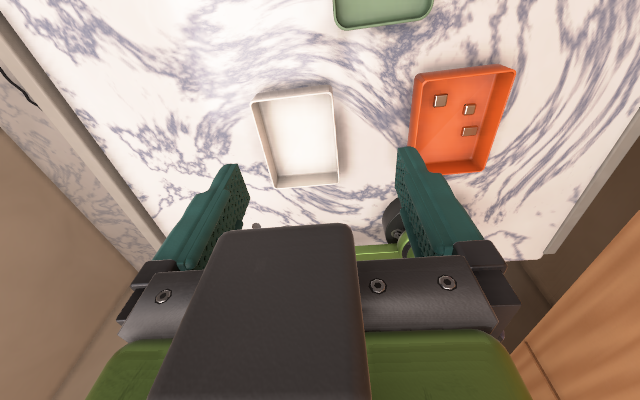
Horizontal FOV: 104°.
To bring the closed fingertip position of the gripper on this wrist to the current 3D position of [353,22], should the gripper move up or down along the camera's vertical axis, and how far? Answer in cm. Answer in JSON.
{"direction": "up", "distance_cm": 23.4}

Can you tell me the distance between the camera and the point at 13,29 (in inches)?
14.60

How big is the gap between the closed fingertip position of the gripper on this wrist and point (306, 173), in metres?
0.36

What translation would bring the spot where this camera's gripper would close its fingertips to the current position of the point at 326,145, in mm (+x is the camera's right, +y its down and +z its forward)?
(13, -87, 317)

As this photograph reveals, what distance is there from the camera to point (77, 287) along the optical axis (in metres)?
1.60

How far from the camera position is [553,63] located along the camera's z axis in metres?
0.38

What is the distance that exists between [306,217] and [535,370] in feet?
2.82

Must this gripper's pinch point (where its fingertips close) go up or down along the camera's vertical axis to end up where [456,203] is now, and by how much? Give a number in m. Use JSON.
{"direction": "down", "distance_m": 0.017}

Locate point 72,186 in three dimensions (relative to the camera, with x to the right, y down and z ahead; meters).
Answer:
(-1.509, -0.082, 1.531)

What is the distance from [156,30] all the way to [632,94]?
75.5 cm

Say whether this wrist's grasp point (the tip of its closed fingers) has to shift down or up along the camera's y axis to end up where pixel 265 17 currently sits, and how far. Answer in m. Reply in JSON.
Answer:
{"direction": "up", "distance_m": 0.243}

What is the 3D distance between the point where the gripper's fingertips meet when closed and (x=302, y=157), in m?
0.34

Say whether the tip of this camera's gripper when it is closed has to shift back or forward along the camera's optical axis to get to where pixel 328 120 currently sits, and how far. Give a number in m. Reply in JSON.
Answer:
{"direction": "forward", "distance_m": 0.287}

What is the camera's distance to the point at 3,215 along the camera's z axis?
4.208ft

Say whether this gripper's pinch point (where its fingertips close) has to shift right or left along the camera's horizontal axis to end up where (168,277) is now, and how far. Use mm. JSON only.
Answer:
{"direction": "left", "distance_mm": 46}

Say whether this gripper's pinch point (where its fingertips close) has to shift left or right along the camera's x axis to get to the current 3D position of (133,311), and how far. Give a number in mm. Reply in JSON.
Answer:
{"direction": "left", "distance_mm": 51}

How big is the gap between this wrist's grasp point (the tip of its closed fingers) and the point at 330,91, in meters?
0.27

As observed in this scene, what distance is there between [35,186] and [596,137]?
233.0 cm

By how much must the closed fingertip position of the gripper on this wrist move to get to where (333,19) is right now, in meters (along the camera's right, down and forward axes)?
(0.020, -0.240, 0.198)

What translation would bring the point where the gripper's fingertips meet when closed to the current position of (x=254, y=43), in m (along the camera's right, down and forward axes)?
(-0.097, -0.219, 0.219)
